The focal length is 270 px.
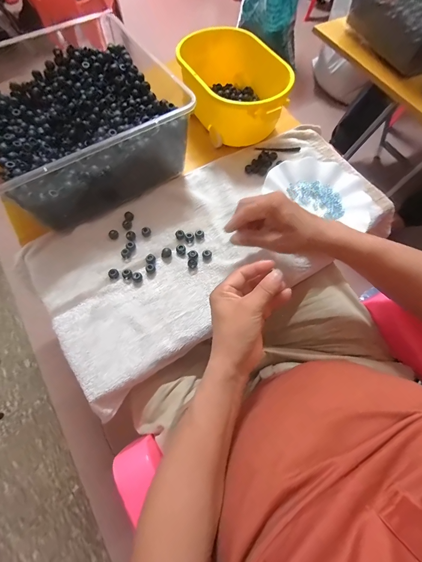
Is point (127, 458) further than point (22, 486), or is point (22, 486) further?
point (22, 486)

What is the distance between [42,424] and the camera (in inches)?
30.76

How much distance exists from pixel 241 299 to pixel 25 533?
0.905 meters

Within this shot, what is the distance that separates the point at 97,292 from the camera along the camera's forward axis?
0.414m

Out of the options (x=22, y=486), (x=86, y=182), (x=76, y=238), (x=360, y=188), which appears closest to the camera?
(x=86, y=182)

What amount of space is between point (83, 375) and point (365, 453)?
339mm

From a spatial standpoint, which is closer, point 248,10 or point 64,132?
point 64,132

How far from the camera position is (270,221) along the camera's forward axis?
34.0cm

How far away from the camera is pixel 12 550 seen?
0.665m

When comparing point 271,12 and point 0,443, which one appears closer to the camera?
point 0,443

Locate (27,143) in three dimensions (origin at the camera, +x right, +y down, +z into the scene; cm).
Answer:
(-29.6, -22.1, 43.2)

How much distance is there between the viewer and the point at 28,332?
881mm

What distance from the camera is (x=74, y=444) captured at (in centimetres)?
77.0

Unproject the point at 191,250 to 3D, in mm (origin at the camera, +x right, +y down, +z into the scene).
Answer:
(-32, -51, 443)

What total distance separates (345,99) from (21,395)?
183.4 centimetres

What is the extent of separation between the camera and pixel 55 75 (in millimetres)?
476

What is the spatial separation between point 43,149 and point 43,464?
790 millimetres

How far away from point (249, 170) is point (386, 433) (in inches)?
17.62

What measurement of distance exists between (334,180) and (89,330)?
1.609 ft

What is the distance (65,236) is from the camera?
441 mm

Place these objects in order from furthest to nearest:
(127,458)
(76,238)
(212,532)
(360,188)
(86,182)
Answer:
(360,188), (76,238), (86,182), (127,458), (212,532)

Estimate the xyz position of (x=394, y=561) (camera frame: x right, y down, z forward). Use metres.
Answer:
(0.119, 0.182, 0.174)

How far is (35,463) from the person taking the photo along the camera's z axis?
72.9cm
